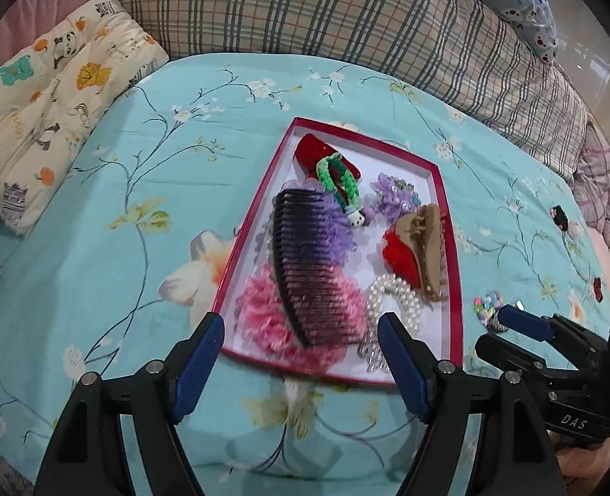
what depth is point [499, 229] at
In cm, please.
I'd say 32.1 centimeters.
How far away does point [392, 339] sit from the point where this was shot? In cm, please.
It's 9.6 centimeters away.
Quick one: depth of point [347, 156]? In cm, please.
Maybe 31.4 centimeters.
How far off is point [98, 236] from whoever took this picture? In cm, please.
Close to 19.3 centimeters.
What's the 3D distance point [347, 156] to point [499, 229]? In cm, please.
~27.7 centimeters
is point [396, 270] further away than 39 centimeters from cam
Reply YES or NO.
NO.
